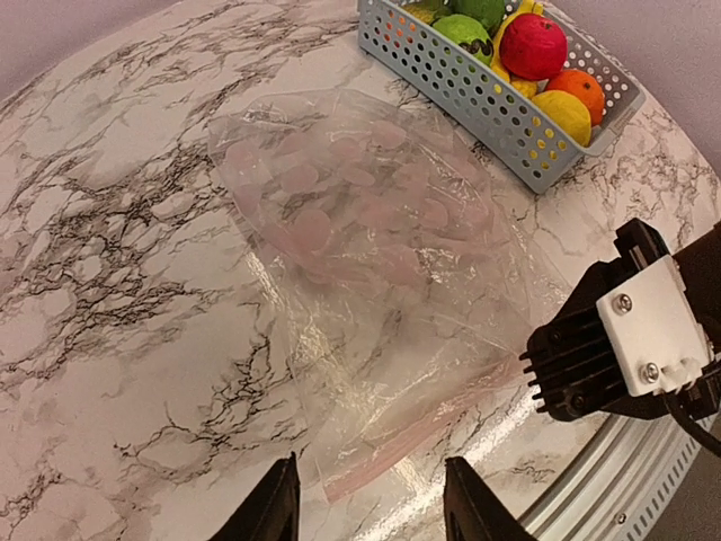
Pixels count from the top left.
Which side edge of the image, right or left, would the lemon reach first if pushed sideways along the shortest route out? Right.
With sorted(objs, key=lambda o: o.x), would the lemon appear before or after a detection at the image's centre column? After.
